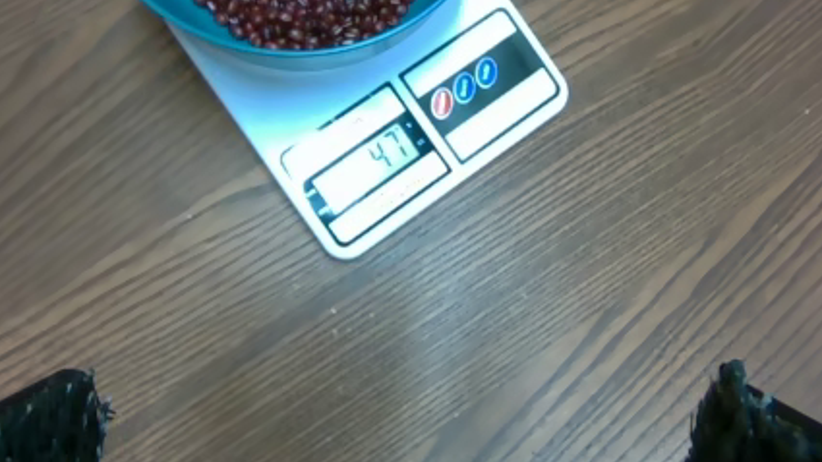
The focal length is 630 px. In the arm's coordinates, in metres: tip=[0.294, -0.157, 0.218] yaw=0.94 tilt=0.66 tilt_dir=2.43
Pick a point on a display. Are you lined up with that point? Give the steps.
Display: pixel (366, 167)
Where the gripper would land, going straight down: (375, 342)
Offset right in the picture ≈ -0.006 m
Offset up in the picture ≈ 0.085 m
Picture right, in the arm's axes = (cos(yaw), sin(yaw)) = (cos(0.94), sin(0.94)) = (0.590, 0.808)
Picture up, in the arm's axes = (-sin(yaw), cos(yaw)) = (-0.808, 0.590)
Move = offset right * picture right + offset up * picture up = -0.006 * (0.590, 0.808) + 0.085 * (-0.808, 0.590) = (-0.072, 0.045) m
New position = tip + move = (0.294, -0.157) + (-0.072, 0.045) = (0.222, -0.112) m
Distance to move = sqrt((-0.072)^2 + 0.045^2) = 0.085 m
Lined up (within 0.02 m)? 0.085 >= 0.02, so no
